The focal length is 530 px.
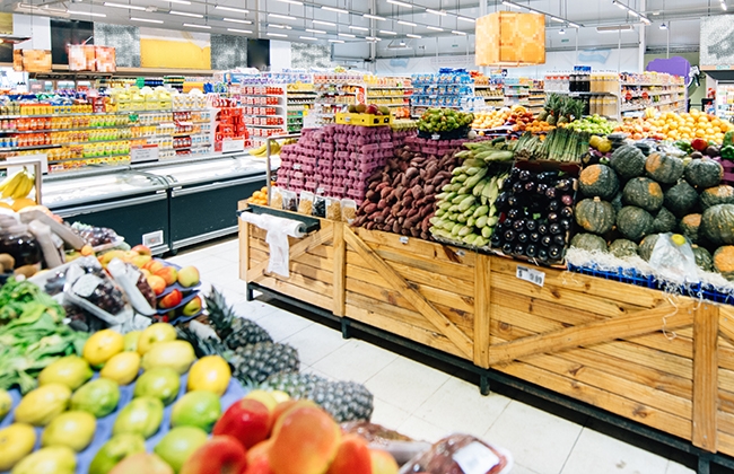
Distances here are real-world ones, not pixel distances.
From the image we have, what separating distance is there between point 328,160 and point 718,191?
2792 mm

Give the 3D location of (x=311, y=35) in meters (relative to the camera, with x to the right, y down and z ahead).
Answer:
(-2.98, -10.74, 28.17)

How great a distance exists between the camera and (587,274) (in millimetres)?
2957

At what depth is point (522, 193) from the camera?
3.21 meters

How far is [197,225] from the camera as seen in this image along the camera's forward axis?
22.0 ft

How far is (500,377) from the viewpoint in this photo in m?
3.36

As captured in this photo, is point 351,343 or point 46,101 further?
point 46,101

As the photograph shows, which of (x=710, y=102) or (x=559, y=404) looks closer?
(x=559, y=404)

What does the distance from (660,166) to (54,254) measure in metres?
3.08

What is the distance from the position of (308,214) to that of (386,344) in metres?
1.28

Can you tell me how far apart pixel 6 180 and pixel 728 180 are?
13.5 ft

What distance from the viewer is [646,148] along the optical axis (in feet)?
10.7

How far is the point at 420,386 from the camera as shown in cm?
355

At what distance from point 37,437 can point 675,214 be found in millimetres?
3129

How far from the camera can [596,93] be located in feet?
39.1

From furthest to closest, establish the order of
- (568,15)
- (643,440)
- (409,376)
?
(568,15), (409,376), (643,440)

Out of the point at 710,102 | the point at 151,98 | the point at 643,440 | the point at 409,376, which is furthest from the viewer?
the point at 710,102

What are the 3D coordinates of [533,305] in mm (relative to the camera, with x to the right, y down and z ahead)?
(1002, 411, 3182)

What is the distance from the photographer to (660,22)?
23.7 meters

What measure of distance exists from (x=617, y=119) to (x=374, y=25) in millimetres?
21472

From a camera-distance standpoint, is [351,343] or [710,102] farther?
[710,102]

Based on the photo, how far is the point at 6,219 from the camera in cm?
217

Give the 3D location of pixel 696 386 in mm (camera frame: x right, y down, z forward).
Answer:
(1637, 744, 2629)
